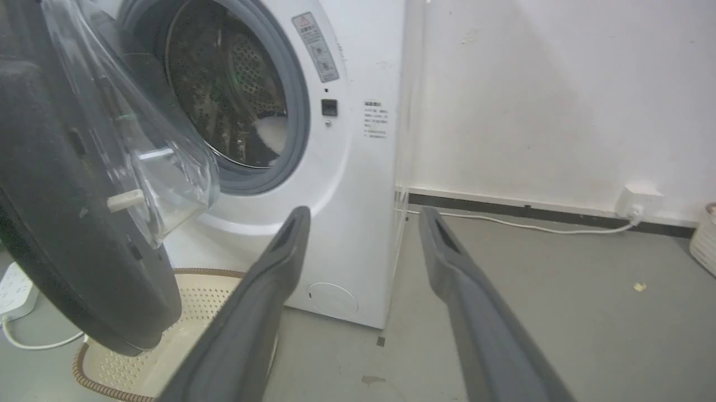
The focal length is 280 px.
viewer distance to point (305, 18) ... 31.9 cm.
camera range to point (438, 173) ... 91.5 cm.
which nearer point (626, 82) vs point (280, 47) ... Point (280, 47).
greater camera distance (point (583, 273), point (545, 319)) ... Point (583, 273).
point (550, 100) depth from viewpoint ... 72.6 cm.
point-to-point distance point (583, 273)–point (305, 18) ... 88.6 cm.
